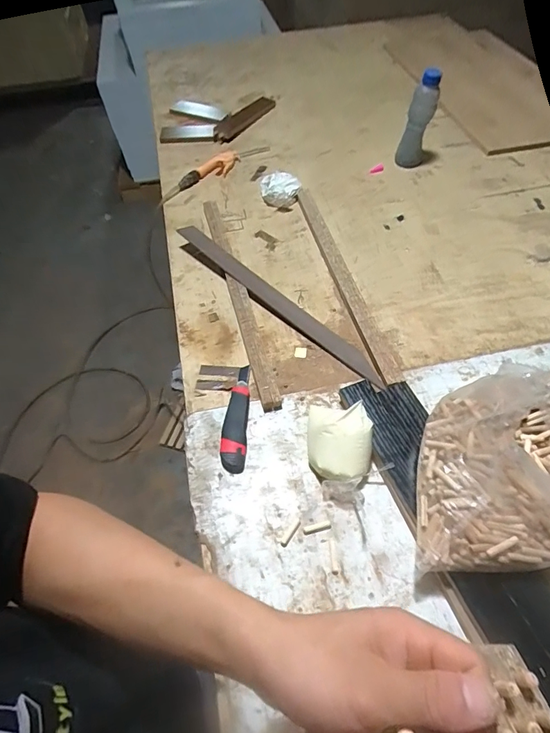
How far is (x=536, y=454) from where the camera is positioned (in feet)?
1.87

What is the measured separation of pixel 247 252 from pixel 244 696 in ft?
2.46

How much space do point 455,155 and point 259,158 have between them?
1.610ft

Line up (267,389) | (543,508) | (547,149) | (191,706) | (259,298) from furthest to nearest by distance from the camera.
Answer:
1. (547,149)
2. (259,298)
3. (267,389)
4. (543,508)
5. (191,706)

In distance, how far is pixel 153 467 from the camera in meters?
1.52

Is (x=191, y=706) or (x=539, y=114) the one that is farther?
(x=539, y=114)

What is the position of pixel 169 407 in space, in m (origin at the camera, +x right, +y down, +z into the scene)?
(-0.412, 0.162, 1.611)

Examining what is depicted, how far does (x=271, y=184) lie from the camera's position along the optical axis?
37.53 inches

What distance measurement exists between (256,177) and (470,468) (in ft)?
2.66

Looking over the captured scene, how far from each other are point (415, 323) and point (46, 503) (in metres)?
0.66

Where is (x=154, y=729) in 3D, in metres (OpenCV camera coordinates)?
(-0.098, 0.296, 0.336)

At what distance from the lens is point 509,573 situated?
1.653ft

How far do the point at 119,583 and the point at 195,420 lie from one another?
39.5cm

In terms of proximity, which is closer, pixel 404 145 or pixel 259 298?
pixel 259 298

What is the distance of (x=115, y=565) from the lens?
288 millimetres

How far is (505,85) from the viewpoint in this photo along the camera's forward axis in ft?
3.81

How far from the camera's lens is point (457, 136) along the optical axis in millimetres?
1065

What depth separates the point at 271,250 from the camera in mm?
886

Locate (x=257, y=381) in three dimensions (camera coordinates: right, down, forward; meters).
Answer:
(-0.029, 0.025, 0.695)

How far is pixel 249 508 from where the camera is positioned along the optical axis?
59.4cm

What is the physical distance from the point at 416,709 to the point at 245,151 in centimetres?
111.2

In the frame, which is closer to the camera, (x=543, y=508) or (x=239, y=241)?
(x=543, y=508)

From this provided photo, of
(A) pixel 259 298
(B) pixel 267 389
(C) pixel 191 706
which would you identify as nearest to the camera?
(C) pixel 191 706
